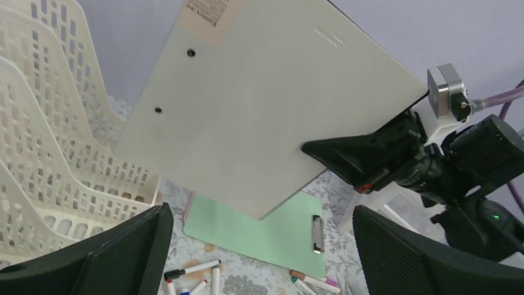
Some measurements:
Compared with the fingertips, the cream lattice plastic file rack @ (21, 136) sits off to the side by 30 cm left.
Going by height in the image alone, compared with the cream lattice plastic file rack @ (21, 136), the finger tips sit lower.
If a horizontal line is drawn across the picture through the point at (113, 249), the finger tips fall above it.
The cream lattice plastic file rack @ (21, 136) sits 38 cm from the camera.
